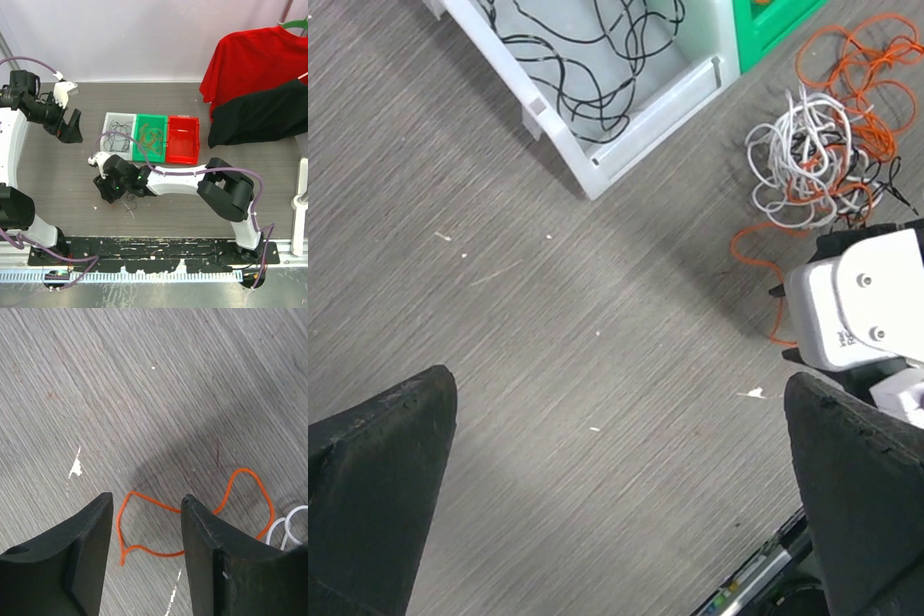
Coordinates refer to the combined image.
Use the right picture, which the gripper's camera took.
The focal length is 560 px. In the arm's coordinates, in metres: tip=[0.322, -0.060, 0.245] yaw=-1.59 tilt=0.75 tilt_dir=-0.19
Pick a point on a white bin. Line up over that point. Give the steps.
White bin: at (623, 141)
Spot straight below the gripper: (570, 292)
Offset right in the picture ~ 0.028 m
Offset up in the picture ~ 0.092 m
Picture right, in the arm's axes = (cos(yaw), sin(yaw)) = (cos(-1.59), sin(-1.59)) = (-0.019, -1.000)
Picture up, in the arm's axes = (-sin(yaw), cos(yaw)) = (1.000, -0.019)
Move = offset right * picture right + offset up * picture up = 0.028 * (-0.019, -1.000) + 0.092 * (1.000, -0.019) = (0.091, -0.030) m
Goal = tip + move = (0.322, -0.060) + (0.091, -0.030) = (0.413, -0.090) m
Length of the move = sqrt(0.091**2 + (-0.030)**2) = 0.096 m
Lined up before moving (within 0.02 m)? 0.096 >= 0.02, so no
